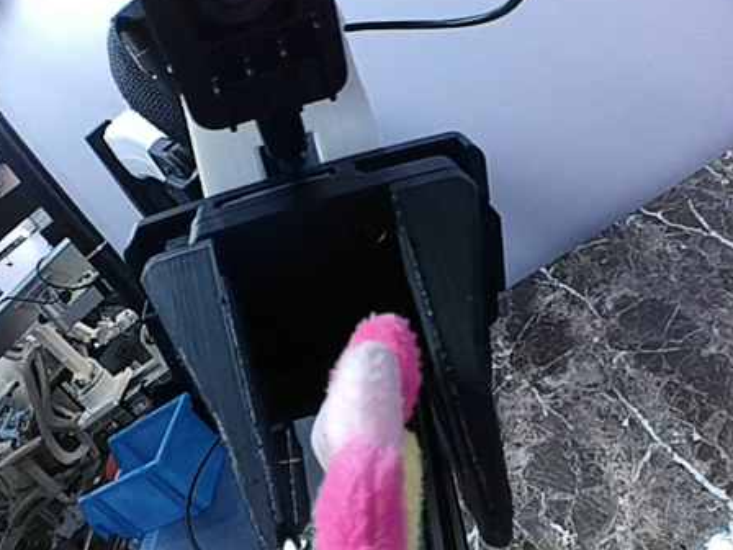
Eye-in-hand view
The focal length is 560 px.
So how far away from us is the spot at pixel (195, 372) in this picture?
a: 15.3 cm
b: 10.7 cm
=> b
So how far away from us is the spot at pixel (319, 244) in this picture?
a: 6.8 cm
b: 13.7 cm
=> b
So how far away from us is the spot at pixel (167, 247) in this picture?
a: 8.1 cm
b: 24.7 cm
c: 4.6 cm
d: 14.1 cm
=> d
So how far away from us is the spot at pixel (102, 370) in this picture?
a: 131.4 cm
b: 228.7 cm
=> a
